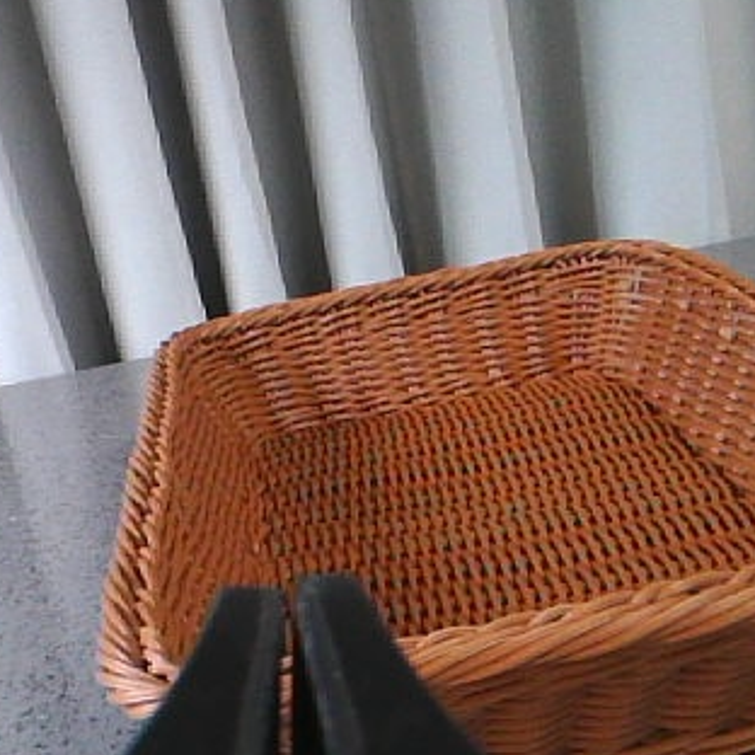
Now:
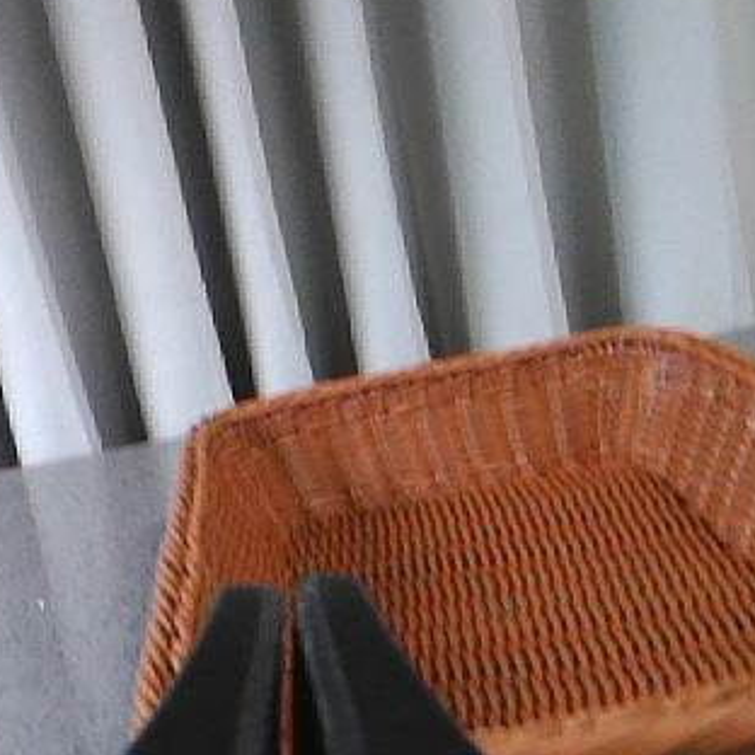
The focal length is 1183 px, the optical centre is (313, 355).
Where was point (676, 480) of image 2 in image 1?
[648, 389]
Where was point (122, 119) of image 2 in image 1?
[88, 30]
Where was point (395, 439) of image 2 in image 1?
[368, 353]
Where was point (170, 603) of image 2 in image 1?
[139, 512]
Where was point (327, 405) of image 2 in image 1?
[300, 321]
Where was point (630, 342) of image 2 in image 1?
[605, 256]
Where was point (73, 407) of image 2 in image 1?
[44, 327]
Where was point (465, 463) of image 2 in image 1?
[438, 375]
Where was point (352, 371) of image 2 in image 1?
[326, 289]
